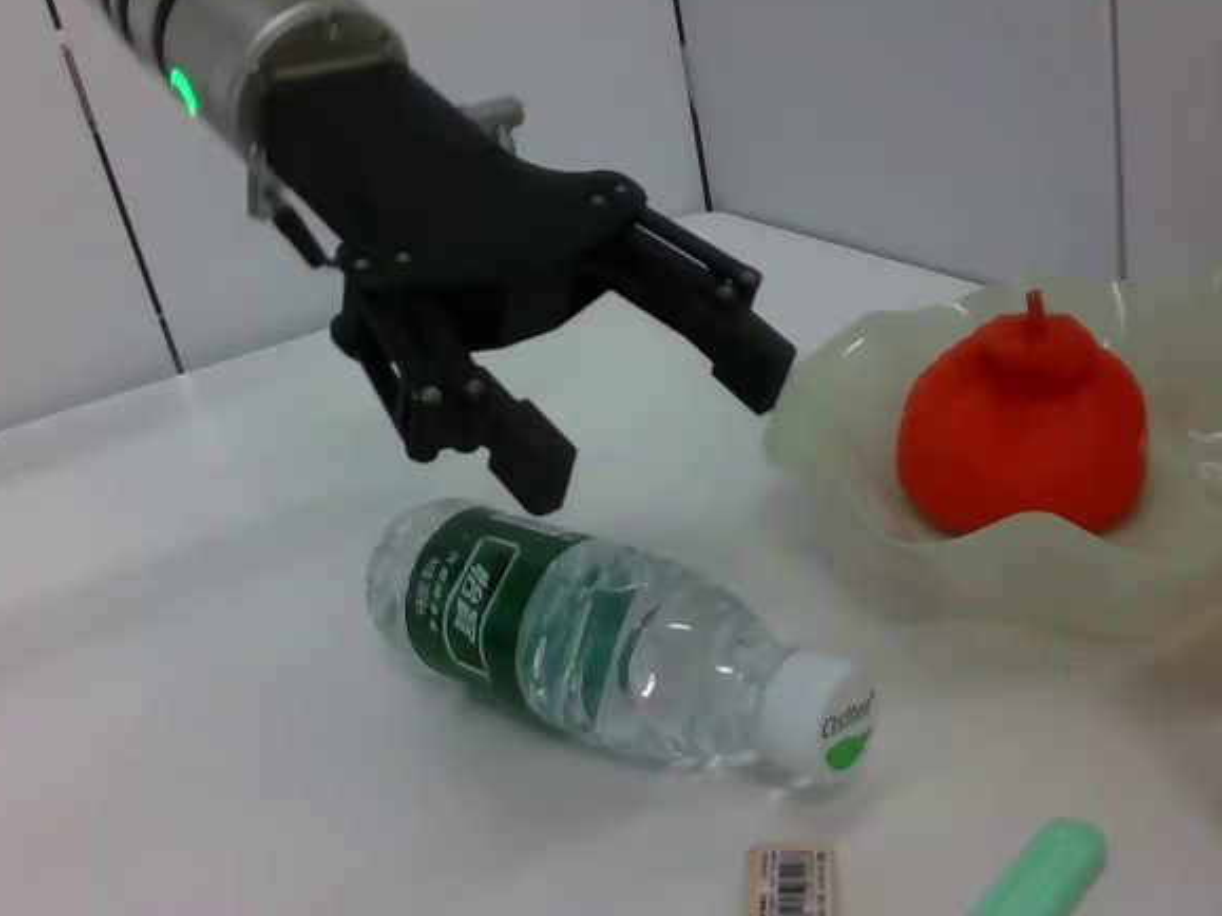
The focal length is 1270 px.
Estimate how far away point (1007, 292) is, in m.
0.516
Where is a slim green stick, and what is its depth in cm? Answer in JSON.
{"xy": [1043, 879], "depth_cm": 30.6}
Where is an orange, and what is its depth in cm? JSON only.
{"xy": [1022, 423], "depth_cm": 43.5}
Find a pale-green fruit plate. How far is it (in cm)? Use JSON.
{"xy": [864, 518], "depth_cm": 38.3}
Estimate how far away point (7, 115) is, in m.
0.746
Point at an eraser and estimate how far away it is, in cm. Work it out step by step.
Location: (794, 887)
Edges: (748, 881), (832, 881)
Apparent size = 832 - 748 = 84 px
Real size ≈ 2.0 cm
Distance = focal length × real size / apparent size = 1270 × 2.0 / 84 = 30.2 cm
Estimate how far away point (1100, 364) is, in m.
0.440
